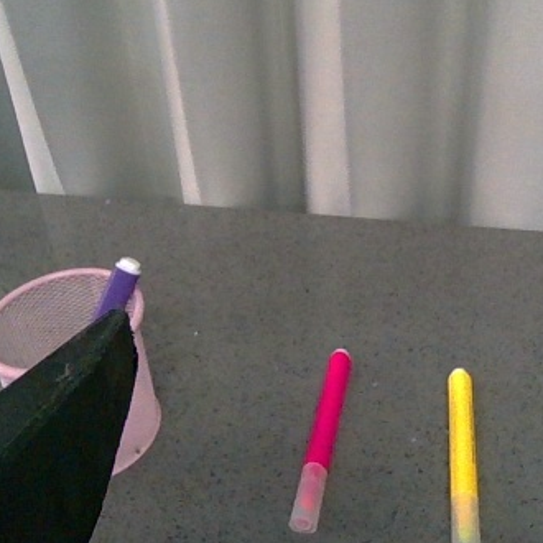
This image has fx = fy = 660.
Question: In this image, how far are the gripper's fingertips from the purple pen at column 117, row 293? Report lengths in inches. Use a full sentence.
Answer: The purple pen at column 117, row 293 sits 12.3 inches from the gripper's fingertips.

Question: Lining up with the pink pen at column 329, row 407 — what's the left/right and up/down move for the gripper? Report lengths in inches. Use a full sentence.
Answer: In the wrist camera view, aligning the jaws with the pink pen at column 329, row 407 takes a move of 0.6 inches to the left and 10.7 inches down.

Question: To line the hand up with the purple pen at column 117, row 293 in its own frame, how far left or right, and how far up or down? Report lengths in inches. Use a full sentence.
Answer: The in-plane displacement from the gripper axis to the purple pen at column 117, row 293 amounts to 5.4 inches to the left and 6.8 inches down.

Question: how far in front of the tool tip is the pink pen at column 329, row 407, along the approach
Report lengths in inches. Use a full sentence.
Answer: The fingertips would draw even with the pink pen at column 329, row 407 after a forward move of 8.8 inches.

